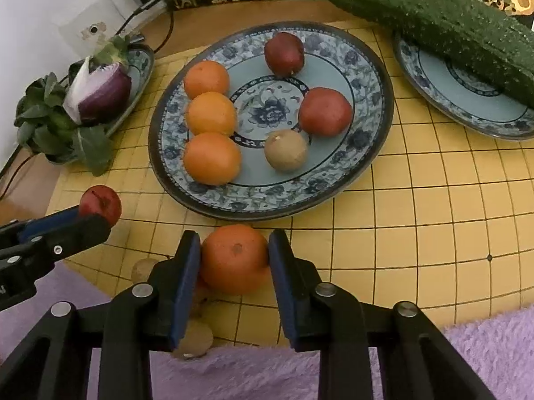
- The small plate at <338, 61> stays where it is. Does the long green gourd need to be moved left or right to reach it?
- Left
- Is the gripper opening of 20 mm wide enough to fit around the orange at <211, 156>?
- No
- Is the small plate at <338, 61> positioned nearer to the camera than the long green gourd, or farther away from it? Answer with closer or farther.
- Farther
- Tell me: right or left, which way does the red fruit at <99, 199> have to move to be centred across the width of the photo?
- Right
- Please say whether the orange at <211, 156> appears left or right of the long green gourd in the photo.
- Left
- Starting at the orange at <211, 156> in the picture, would you move down or up to reach the long green gourd?
- Up
- can you tell me if the red fruit at <99, 199> is down or up from the small plate at <338, 61> in the picture?
- Down
